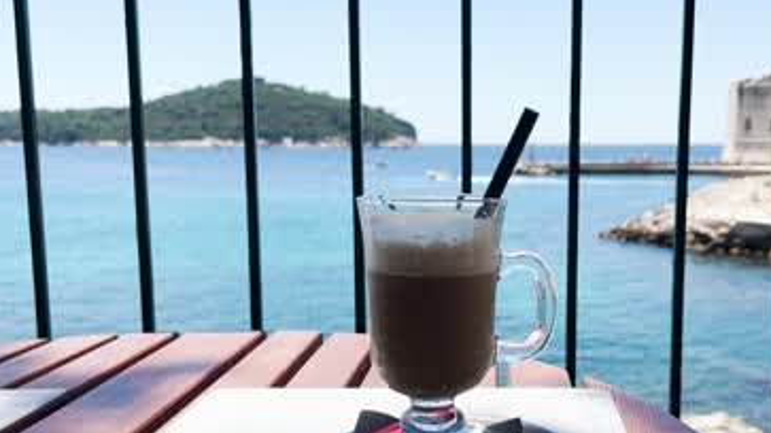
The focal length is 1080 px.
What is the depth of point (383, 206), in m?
0.56
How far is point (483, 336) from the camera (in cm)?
59.3
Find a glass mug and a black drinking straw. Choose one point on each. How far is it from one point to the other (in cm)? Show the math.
Glass mug: at (440, 330), depth ≈ 57.8 cm
Black drinking straw: at (510, 158), depth ≈ 60.5 cm
Offset in the image plane ≈ 10.2 cm
Depth offset = 60.5 - 57.8 = 2.7 cm
Total distance = √(offset in the image plane² + depth offset²) = √(10.2² + 2.7²) = 10.6 cm
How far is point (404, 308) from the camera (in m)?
0.58
